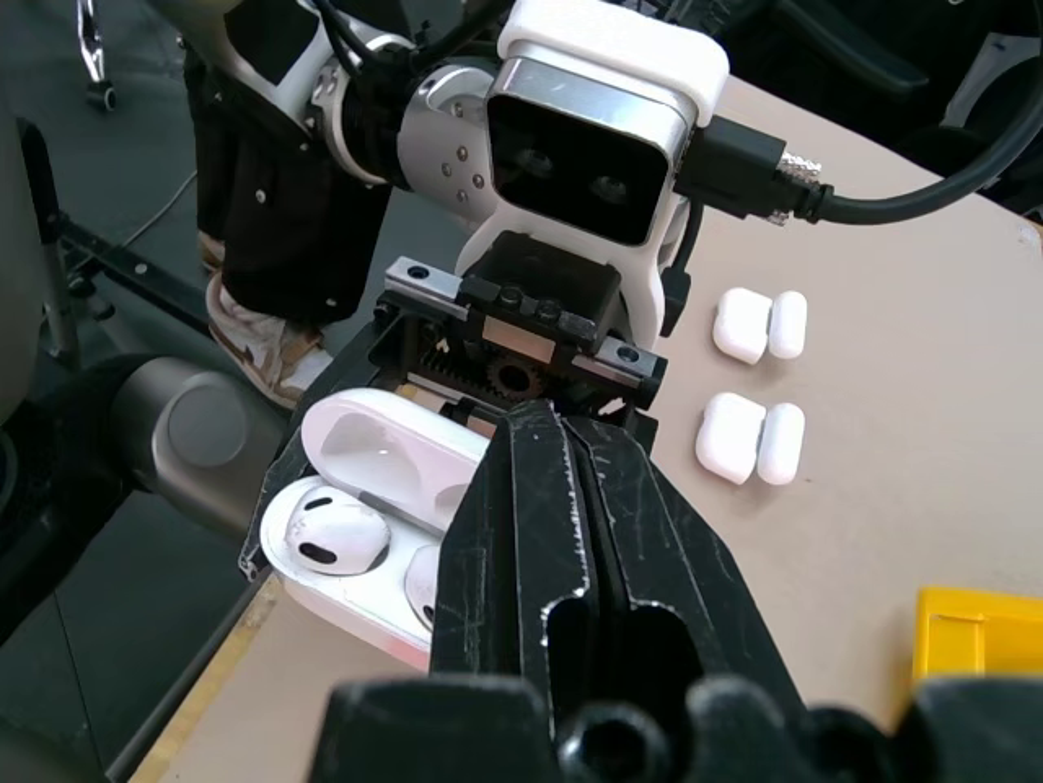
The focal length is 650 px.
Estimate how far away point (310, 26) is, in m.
0.281
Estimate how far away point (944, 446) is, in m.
0.407
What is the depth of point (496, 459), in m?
0.076
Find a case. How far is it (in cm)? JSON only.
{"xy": [369, 490], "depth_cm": 11.3}
